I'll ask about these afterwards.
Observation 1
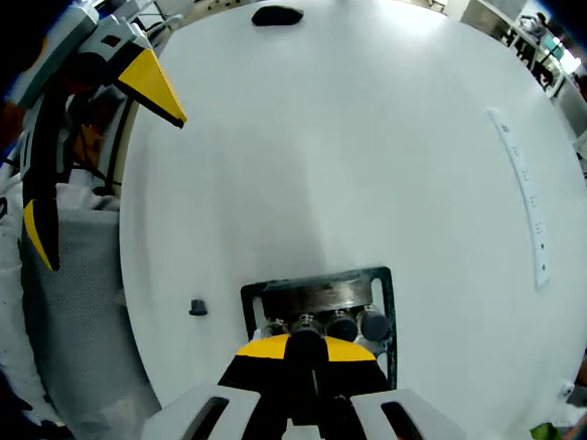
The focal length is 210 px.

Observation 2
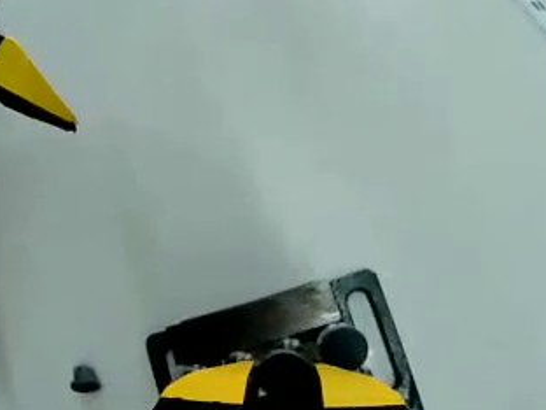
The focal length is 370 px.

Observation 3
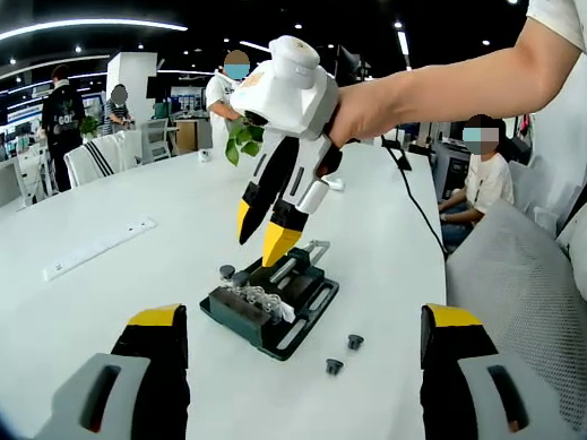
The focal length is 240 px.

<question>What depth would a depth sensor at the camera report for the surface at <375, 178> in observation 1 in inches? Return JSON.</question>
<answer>{"result_in": 7.8}</answer>
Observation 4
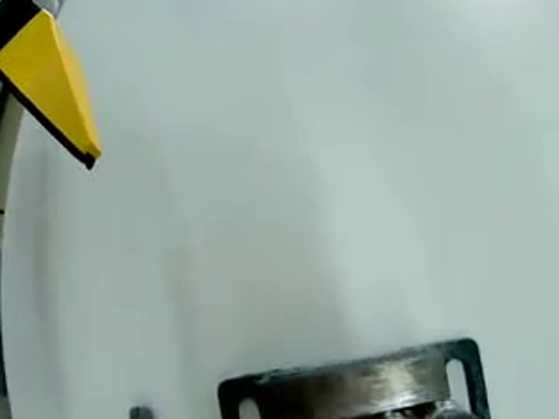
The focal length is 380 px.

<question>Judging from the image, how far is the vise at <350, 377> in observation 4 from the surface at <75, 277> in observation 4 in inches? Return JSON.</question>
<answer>{"result_in": 7.3}</answer>
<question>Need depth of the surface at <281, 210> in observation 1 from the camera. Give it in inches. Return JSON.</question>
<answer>{"result_in": 7.9}</answer>
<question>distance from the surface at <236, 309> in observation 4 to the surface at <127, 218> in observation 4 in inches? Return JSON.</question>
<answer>{"result_in": 3.7}</answer>
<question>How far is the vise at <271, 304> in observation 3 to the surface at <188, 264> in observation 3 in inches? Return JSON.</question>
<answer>{"result_in": 8.8}</answer>
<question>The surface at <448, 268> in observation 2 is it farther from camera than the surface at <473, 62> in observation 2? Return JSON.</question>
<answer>{"result": false}</answer>
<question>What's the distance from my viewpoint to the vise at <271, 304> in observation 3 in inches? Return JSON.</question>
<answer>{"result_in": 9.5}</answer>
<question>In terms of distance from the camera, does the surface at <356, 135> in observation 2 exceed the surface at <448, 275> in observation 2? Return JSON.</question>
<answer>{"result": true}</answer>
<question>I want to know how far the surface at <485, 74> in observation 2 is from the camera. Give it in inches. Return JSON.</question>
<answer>{"result_in": 9.7}</answer>
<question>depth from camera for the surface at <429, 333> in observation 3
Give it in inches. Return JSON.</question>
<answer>{"result_in": 3.1}</answer>
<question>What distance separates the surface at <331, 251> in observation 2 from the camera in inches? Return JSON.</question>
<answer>{"result_in": 8.4}</answer>
